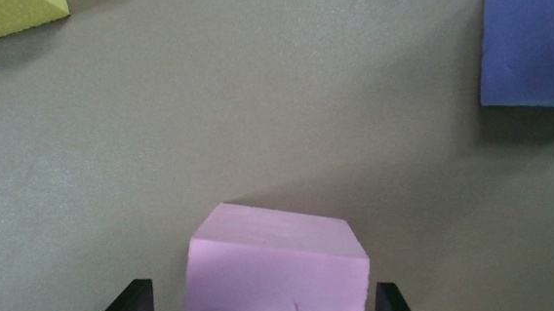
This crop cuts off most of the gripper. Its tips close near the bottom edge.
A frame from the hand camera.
Question: Is the pink block at (273, 306) inside 72 millimeters of the manipulator's finger tips? True or false?
Answer: True

